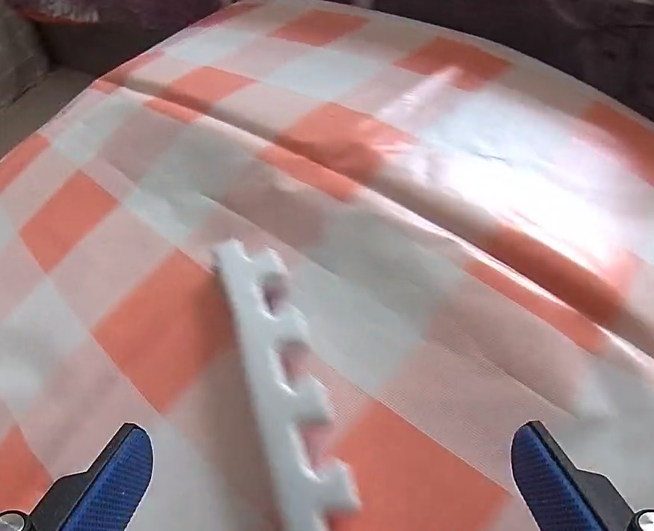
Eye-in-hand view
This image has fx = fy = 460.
proximity winner the surface at <512, 168> vs the surface at <616, 421>:
The surface at <616, 421>.
the surface at <579, 341> observed depth:
14.2 cm.
the surface at <209, 502> camera distance:
13.7 cm.
the surface at <343, 369> camera depth:
15.7 cm.
the surface at <189, 149> depth:
23.4 cm.
